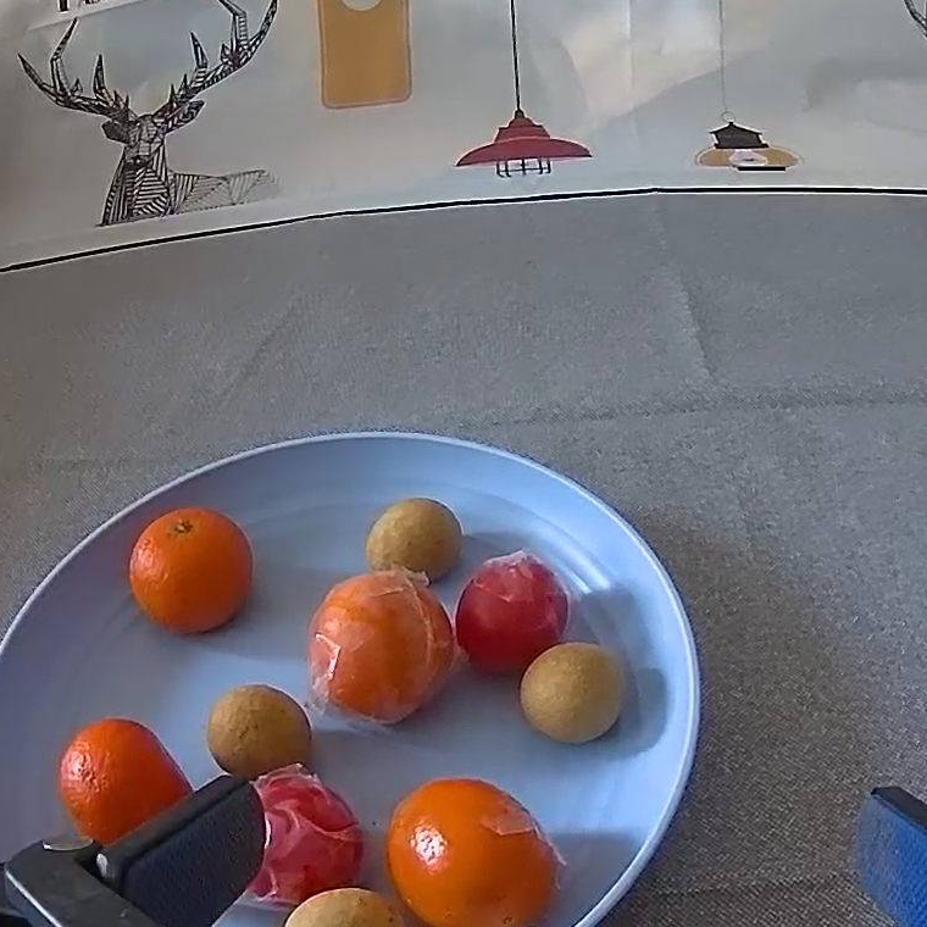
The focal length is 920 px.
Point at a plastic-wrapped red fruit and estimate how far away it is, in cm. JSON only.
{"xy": [511, 611], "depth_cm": 24.2}
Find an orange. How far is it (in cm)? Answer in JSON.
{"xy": [471, 865], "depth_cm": 18.6}
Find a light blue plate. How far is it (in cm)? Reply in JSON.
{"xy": [78, 656], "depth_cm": 25.2}
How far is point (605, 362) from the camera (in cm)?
36.5
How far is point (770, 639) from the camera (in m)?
0.27
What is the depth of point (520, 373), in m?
0.36
